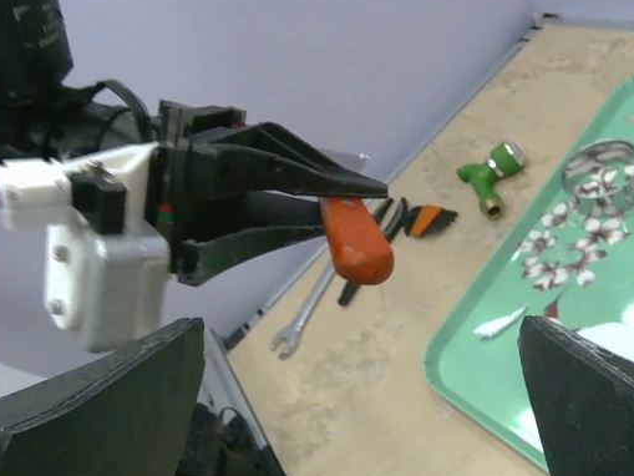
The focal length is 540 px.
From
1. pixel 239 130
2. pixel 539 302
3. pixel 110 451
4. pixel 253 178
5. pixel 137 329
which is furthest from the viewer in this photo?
pixel 539 302

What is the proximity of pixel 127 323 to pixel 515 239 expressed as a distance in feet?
1.581

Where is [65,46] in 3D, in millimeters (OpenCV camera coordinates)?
(-116, -88, 260)

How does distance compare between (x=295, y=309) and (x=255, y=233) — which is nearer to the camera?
(x=255, y=233)

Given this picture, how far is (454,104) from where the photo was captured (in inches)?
34.50

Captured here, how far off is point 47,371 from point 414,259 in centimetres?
52.5

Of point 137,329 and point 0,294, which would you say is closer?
point 137,329

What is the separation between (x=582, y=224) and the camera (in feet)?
1.783

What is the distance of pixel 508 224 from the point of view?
611 mm

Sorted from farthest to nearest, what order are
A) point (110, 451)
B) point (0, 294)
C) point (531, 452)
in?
point (0, 294), point (531, 452), point (110, 451)

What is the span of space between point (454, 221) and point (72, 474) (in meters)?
0.627

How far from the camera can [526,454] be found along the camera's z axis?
16.93 inches

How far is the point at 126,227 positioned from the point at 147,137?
0.085 metres

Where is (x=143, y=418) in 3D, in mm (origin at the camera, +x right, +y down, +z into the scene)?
(-34, 35, 109)

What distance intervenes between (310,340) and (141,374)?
60.6 centimetres

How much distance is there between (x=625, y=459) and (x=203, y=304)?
78.9 cm

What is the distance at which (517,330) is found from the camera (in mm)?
518

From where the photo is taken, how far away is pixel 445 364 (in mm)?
549

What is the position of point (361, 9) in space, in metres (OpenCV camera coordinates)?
(0.064, -0.321, 0.756)

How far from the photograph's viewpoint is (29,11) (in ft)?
0.767

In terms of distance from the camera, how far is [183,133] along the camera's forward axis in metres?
0.235

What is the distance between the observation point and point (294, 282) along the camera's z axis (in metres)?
0.820

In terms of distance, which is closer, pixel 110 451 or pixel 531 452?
pixel 110 451
